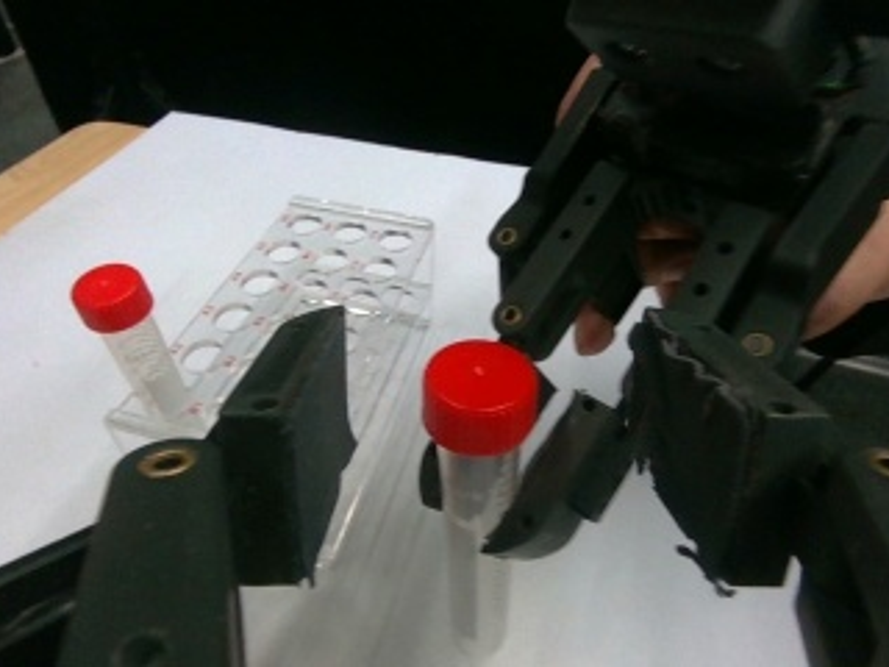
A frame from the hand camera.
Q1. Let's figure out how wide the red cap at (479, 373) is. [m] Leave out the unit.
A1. 0.02

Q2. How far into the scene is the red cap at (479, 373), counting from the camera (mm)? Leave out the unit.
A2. 109

